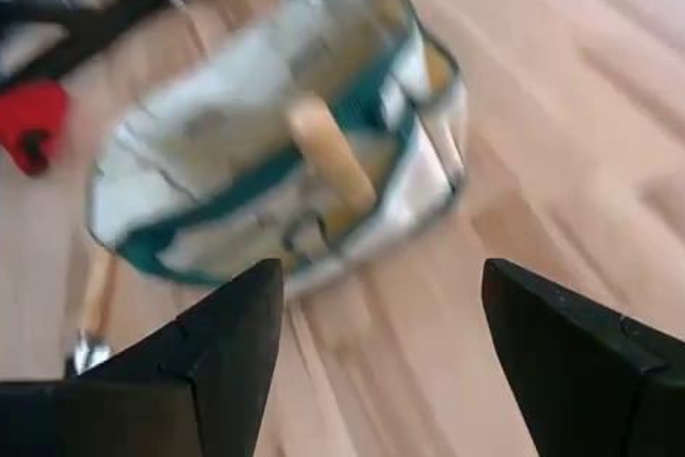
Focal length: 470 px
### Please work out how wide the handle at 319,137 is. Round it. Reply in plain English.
Maybe 2 cm.

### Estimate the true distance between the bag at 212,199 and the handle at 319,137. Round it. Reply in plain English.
Close to 6 cm.

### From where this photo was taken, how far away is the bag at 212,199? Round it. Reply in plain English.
Depth: 22 cm.

